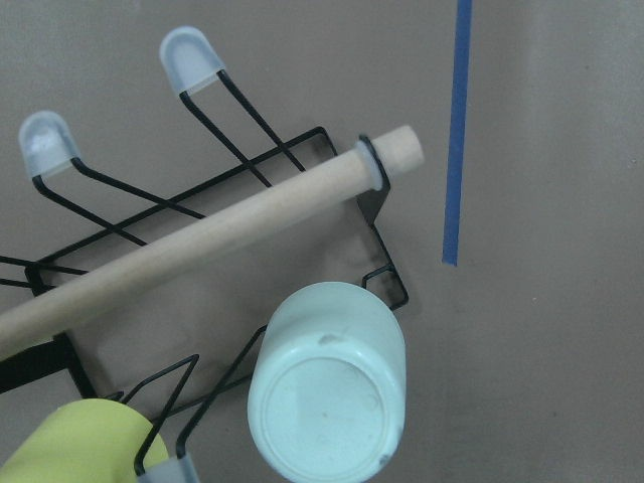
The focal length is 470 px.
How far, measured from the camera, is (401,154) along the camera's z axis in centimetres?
14.5

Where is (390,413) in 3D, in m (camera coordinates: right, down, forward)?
(0.024, 0.060, 0.166)

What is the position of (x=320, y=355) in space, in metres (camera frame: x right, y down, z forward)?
(-0.001, 0.040, 0.167)

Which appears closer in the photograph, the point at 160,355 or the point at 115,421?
the point at 115,421

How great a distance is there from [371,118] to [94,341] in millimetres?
250

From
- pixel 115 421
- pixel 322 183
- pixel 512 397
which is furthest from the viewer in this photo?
pixel 512 397

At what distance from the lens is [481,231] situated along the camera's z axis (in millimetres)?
320

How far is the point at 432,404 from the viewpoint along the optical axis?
12.51 inches

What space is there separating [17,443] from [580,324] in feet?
1.311

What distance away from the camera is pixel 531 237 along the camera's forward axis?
31.8 cm

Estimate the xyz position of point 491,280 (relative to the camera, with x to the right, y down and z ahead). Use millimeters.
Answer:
(115, 24, 318)

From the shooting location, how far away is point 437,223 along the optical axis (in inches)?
12.65

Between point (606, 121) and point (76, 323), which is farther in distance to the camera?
point (606, 121)

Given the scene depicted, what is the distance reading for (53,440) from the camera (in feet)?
0.690

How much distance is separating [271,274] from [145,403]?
0.126 meters

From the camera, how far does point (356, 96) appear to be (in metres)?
0.327

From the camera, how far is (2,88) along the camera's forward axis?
33.9cm

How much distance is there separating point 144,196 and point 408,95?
7.75 inches

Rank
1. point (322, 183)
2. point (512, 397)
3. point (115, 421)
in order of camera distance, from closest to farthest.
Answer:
point (322, 183) < point (115, 421) < point (512, 397)

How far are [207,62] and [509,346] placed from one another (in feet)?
0.852

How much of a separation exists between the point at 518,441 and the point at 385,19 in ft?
0.995

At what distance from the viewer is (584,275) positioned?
0.315m

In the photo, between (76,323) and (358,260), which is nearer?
(76,323)
